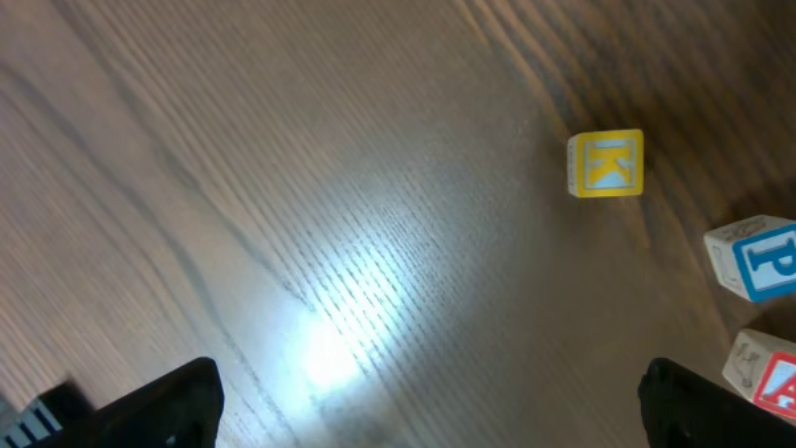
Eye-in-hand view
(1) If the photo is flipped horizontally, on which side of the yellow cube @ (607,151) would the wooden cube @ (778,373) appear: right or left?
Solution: left
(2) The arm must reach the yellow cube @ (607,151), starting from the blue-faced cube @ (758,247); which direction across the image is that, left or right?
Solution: left
